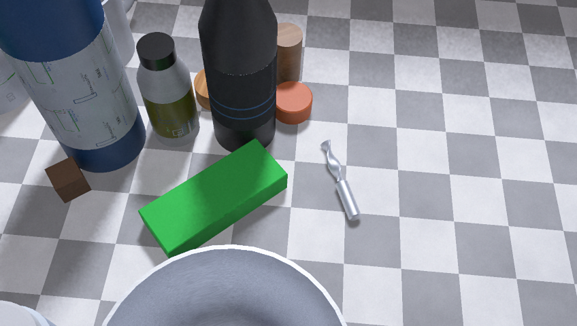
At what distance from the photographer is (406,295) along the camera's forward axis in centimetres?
43.2

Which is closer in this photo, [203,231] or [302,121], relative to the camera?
[203,231]

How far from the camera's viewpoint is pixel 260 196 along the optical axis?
1.492ft

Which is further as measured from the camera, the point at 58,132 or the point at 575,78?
the point at 575,78

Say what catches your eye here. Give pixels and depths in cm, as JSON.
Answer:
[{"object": "bottle", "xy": [167, 90], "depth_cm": 43.0}, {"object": "cube", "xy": [67, 179], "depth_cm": 44.9}, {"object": "cylinder", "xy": [293, 102], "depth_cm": 50.4}]

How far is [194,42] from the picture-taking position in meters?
0.569

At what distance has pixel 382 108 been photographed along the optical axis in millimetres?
532

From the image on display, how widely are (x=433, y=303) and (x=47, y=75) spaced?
1.127ft

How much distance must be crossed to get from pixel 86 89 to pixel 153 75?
55 mm

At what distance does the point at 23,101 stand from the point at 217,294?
281mm

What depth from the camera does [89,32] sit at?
1.175ft

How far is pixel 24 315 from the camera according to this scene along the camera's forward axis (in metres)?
0.300

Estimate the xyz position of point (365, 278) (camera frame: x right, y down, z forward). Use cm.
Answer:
(6.5, 9.7, 43.9)

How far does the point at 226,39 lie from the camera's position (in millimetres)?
373

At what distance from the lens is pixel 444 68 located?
562 mm

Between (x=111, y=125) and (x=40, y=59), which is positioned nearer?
(x=40, y=59)

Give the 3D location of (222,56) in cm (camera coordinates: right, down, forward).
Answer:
(-4.8, -7.8, 38.3)

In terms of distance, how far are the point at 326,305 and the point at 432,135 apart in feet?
0.746
